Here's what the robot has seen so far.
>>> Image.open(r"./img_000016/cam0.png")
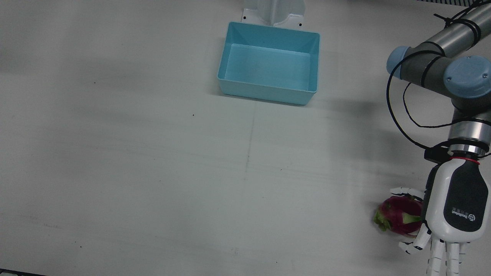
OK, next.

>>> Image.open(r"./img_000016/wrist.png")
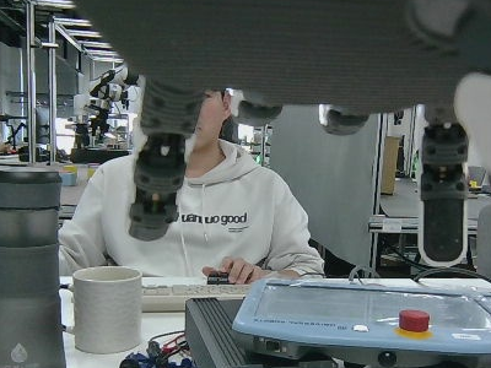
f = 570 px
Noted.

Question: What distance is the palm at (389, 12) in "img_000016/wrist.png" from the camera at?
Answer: about 8.1 cm

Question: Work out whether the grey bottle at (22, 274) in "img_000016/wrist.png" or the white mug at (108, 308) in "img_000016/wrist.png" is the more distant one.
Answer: the white mug

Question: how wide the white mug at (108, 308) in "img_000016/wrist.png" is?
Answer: about 8.0 cm

